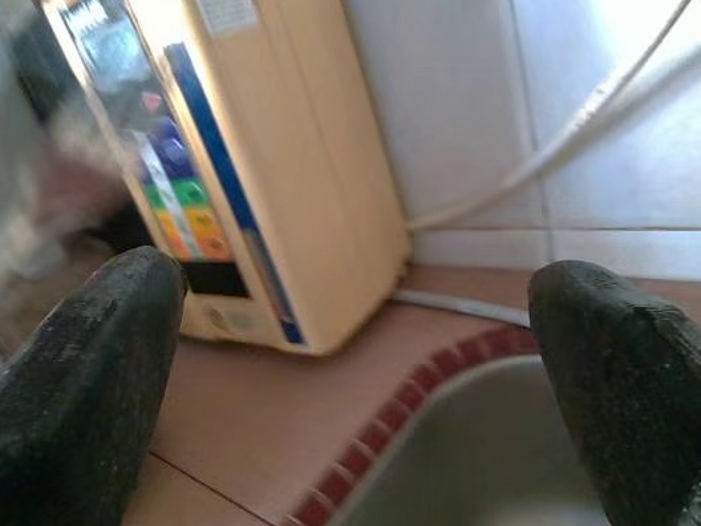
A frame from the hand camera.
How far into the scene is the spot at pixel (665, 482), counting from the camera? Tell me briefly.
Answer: Roughly 2.6 in from the viewpoint.
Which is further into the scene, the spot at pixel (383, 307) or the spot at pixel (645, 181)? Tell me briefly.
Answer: The spot at pixel (383, 307), I'd say.
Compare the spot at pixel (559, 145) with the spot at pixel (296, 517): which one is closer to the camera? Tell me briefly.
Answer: the spot at pixel (296, 517)
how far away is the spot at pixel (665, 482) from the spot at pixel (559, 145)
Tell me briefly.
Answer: Just about 12.2 in.
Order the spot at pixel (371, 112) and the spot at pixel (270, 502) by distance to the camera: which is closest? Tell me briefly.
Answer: The spot at pixel (270, 502) is the nearer one.
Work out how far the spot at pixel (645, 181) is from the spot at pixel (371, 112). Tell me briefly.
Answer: Around 7.8 in.
